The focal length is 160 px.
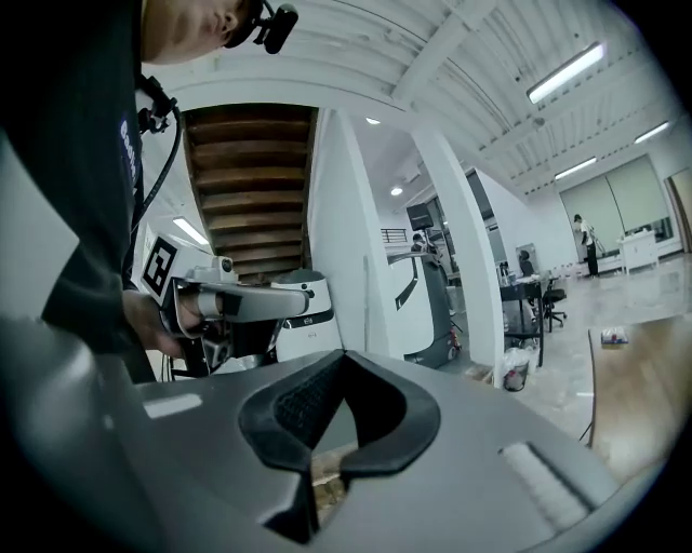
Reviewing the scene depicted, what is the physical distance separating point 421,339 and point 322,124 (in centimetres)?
230.3

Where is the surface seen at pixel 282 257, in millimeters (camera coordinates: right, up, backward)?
(-955, 183, -2319)

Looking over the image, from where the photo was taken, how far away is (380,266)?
929 millimetres

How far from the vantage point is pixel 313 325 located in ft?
4.420

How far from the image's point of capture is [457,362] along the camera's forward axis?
1179mm

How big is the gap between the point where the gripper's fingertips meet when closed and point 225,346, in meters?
0.141

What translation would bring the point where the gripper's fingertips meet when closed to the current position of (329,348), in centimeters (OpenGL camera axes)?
(-15.5, -64.7, -126.4)

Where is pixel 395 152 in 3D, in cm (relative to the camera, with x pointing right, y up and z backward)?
(160.4, 394.2, -470.2)

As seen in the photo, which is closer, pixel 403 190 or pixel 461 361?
pixel 461 361

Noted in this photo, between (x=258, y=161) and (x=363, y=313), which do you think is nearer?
(x=363, y=313)

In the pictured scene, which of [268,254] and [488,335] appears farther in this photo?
[268,254]

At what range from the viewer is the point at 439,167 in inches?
48.49

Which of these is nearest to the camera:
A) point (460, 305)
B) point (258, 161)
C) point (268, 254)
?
point (258, 161)

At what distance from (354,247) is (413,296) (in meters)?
0.616

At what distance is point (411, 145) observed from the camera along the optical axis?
438.2 centimetres

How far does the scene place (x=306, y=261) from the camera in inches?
100.14

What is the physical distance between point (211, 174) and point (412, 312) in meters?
2.287

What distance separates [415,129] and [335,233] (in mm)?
1422

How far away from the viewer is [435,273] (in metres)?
1.383

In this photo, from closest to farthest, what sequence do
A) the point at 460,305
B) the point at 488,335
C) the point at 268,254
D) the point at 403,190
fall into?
the point at 488,335
the point at 268,254
the point at 460,305
the point at 403,190

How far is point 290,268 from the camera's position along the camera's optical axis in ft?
7.959

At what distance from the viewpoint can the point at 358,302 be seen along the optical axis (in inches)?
45.58

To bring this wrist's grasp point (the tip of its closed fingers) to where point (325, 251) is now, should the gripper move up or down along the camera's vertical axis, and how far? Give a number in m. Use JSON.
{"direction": "up", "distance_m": 0.262}

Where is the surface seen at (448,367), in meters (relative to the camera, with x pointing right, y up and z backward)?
(0.863, -0.841, -1.150)

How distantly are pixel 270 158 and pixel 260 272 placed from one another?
1.536 meters

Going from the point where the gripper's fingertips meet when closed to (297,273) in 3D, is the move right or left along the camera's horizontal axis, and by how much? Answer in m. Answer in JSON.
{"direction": "left", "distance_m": 0.441}

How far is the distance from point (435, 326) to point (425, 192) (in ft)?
22.978
